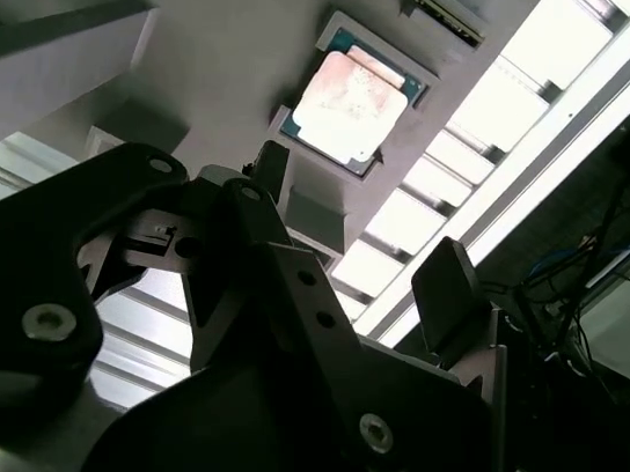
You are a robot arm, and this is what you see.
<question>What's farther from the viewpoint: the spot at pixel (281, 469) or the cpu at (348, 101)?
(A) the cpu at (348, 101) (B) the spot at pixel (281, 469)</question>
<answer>A</answer>
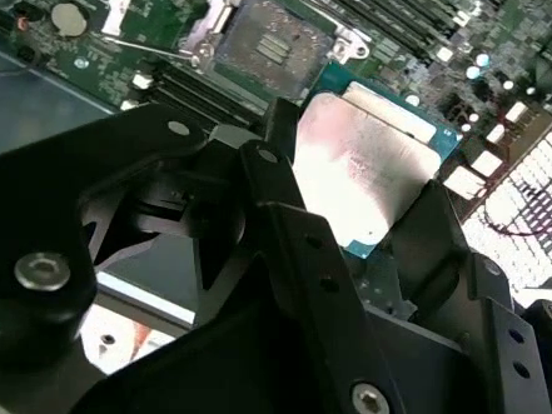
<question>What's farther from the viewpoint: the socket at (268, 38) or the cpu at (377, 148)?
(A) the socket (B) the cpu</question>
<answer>A</answer>
